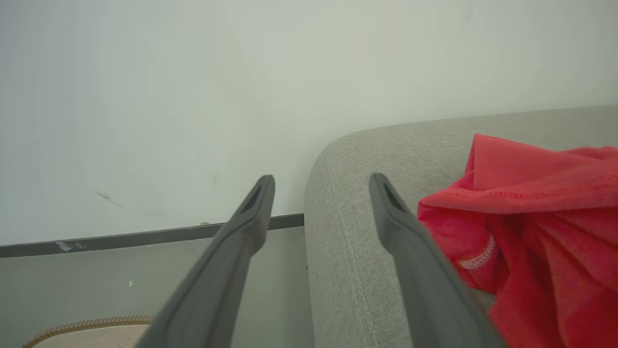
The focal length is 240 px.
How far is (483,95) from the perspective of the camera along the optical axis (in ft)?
1.50

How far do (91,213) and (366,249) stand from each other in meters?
0.67

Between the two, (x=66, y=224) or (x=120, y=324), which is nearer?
(x=120, y=324)

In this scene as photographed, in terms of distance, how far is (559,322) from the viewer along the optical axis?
0.308 feet

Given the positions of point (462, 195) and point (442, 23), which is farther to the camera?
point (442, 23)

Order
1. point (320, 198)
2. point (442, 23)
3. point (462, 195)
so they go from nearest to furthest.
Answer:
point (462, 195) → point (320, 198) → point (442, 23)

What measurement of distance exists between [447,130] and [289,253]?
1.433 ft

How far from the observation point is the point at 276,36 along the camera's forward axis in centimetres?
37.0

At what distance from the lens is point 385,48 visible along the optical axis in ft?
1.29

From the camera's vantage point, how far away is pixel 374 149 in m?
0.30

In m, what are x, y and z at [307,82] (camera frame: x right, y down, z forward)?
(-0.003, -0.156, 0.417)

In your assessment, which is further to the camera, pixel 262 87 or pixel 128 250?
pixel 128 250

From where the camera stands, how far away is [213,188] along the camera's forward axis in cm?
54.1

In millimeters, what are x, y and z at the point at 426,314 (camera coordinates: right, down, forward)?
(28, 35, 57)

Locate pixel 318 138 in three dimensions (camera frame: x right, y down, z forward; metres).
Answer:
(0.018, -0.068, 0.487)

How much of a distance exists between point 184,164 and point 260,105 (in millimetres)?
211

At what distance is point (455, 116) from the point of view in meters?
0.48

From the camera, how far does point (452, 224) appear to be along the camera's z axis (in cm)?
14.2

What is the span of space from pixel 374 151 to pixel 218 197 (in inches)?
15.90

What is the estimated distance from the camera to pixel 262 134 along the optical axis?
47.1 centimetres

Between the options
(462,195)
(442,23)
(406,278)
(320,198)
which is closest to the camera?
(406,278)

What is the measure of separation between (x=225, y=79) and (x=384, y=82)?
0.914ft

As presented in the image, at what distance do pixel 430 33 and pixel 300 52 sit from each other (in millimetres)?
216
